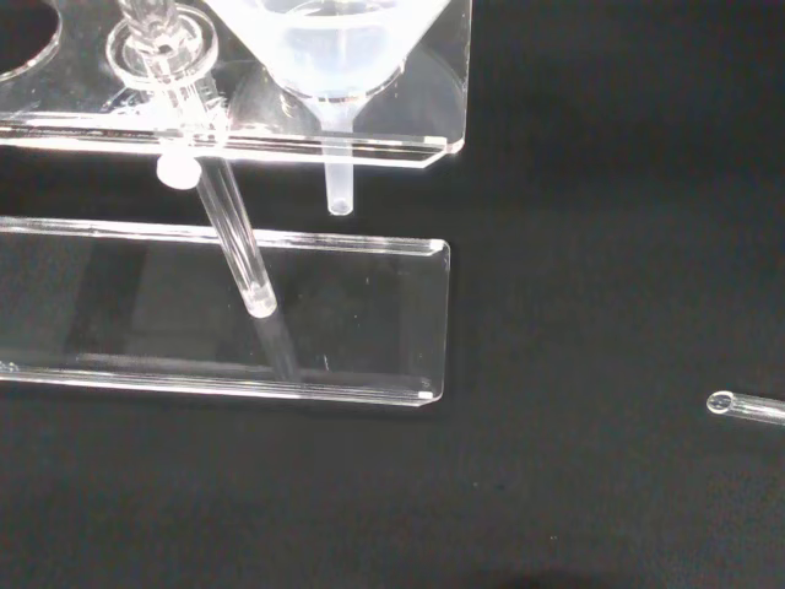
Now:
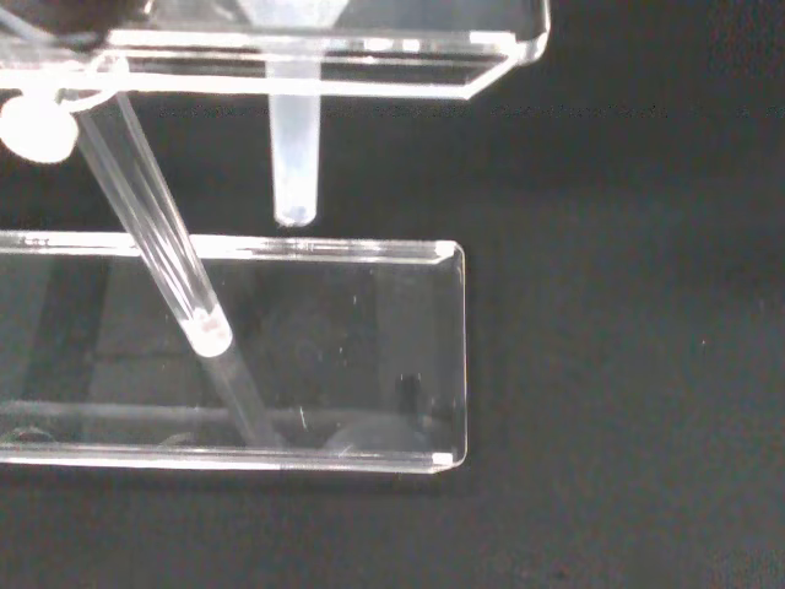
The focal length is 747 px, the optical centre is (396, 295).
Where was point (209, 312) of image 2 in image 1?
[261, 285]
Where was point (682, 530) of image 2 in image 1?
[593, 453]
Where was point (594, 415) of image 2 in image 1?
[537, 371]
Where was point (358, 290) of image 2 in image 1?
[370, 273]
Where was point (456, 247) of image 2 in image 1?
[444, 244]
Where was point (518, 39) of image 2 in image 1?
[448, 142]
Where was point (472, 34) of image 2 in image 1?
[425, 138]
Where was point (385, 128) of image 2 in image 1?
hidden
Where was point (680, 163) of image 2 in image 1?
[622, 185]
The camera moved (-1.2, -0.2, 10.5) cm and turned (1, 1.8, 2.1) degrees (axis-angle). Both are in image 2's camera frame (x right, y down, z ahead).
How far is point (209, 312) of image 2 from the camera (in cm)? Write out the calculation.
Same point in image 1: (261, 285)
Lens distortion: small
Corrected for the turn = (261, 285) rotated by (-1, -1.8, -2.1) degrees = (237, 303)
Shift in x = 237 - 209 = 28 px
Pixels from centre = 237 - 396 = -159 px
Depth = (focal length * move right - pixels from centre * move ahead) / shift = (747 * (-1.2) - (-159) * 10.5) / 28 = (-896.4 - (-1669.5)) / 28 = 773.1 / 28 = 27.6 cm
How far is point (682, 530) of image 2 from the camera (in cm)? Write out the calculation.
Same point in image 1: (593, 453)
Lens distortion: small
Corrected for the turn = (593, 453) rotated by (-1, -1.8, -2.1) degrees = (575, 458)
Shift in x = 575 - 682 = -107 px
Pixels from centre = 575 - 396 = 179 px
Depth = (focal length * move right - pixels from centre * move ahead) / shift = (747 * (-1.2) - 179 * 10.5) / (-107) = (-896.4 - 1879.5) / (-107) = -2775.9 / (-107) = 25.9 cm
